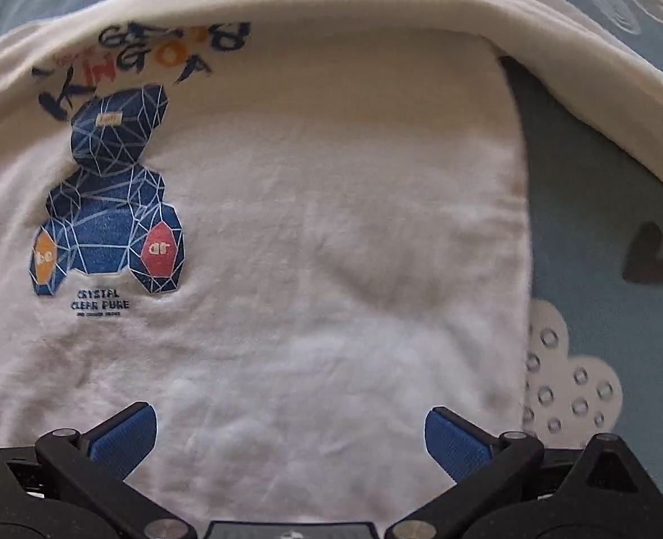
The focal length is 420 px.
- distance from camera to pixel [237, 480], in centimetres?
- 19.0 centimetres
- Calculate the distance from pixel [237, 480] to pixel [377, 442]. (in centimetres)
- 7.4 centimetres
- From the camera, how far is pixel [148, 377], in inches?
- 7.8 inches
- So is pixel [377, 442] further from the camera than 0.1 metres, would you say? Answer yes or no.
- yes
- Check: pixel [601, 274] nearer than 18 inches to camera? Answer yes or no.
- yes
